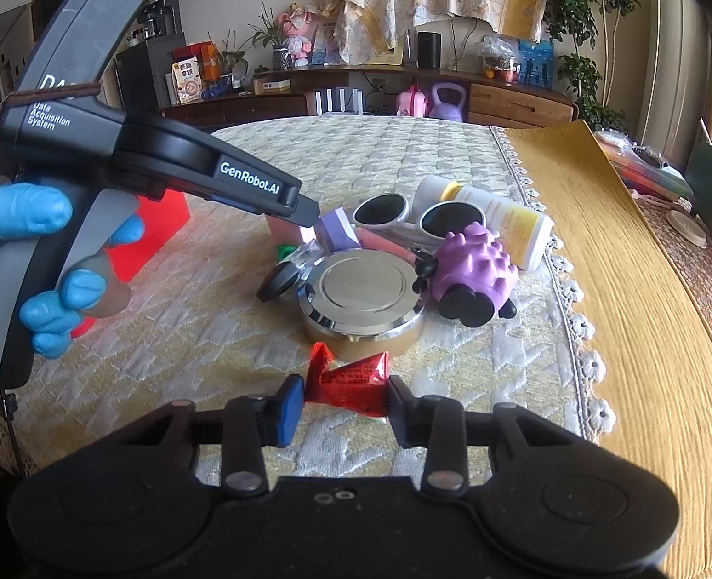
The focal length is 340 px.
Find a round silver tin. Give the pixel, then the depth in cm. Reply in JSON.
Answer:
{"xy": [365, 296], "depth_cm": 19.1}

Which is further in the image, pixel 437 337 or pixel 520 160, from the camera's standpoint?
pixel 520 160

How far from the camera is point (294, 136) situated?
0.500 meters

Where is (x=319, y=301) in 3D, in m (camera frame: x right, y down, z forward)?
(-0.020, 0.007, 0.188)

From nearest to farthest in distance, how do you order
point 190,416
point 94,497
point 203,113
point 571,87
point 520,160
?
point 94,497 → point 190,416 → point 520,160 → point 571,87 → point 203,113

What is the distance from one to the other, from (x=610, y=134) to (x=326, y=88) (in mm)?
1619

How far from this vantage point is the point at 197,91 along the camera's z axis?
74.54 inches

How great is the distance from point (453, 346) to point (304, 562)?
167 mm

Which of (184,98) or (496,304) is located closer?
(496,304)

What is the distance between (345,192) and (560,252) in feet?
0.703

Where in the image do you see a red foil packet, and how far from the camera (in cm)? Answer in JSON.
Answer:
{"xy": [349, 383], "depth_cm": 12.4}

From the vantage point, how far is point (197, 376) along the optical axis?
173 millimetres

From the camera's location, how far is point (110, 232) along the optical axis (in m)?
0.123

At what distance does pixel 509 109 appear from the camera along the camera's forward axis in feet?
4.262

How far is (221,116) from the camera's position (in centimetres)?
181.4

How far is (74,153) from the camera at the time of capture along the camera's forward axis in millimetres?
82

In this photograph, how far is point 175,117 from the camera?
189.9 cm

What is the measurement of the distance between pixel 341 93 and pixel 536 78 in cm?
106.9

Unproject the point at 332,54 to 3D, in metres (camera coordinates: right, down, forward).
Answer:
(-0.126, -1.348, 1.630)

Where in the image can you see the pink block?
(283, 230)
